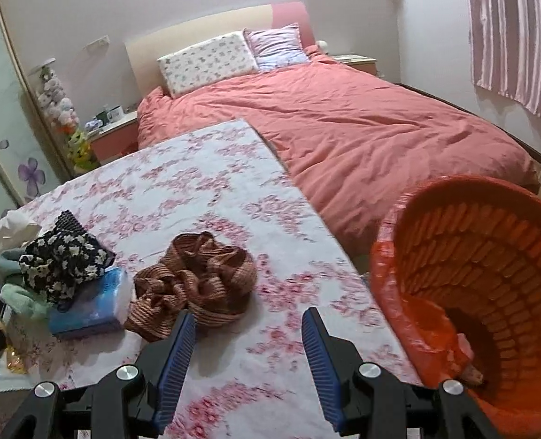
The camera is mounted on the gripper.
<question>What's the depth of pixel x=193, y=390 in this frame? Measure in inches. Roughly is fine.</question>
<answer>6 in</answer>
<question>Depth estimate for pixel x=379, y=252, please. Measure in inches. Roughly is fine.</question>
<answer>8 in</answer>
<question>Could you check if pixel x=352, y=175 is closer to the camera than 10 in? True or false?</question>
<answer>False</answer>
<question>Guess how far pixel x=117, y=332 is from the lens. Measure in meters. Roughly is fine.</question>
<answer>0.18 m</answer>
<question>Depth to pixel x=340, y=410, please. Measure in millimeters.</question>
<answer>63 mm</answer>
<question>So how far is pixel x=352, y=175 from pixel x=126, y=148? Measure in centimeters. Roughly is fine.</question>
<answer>173 cm</answer>
